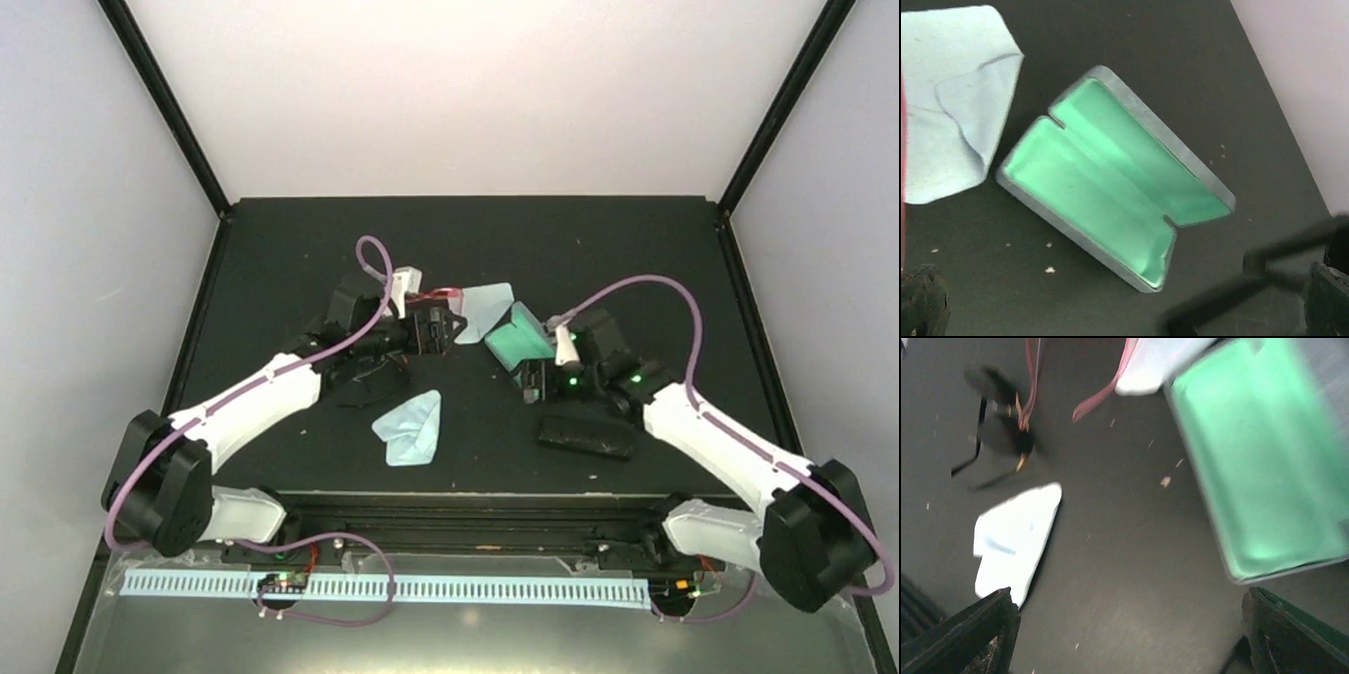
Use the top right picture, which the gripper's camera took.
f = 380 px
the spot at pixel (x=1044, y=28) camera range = 13.8in
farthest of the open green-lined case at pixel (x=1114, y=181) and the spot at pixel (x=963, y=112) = the open green-lined case at pixel (x=1114, y=181)
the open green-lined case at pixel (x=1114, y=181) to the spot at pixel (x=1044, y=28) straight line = 6.1in
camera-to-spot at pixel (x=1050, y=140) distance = 12.0in
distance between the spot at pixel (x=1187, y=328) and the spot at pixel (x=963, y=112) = 9.6in
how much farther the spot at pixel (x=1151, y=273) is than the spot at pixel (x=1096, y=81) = 2.3in
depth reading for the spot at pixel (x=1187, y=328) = 12.5in
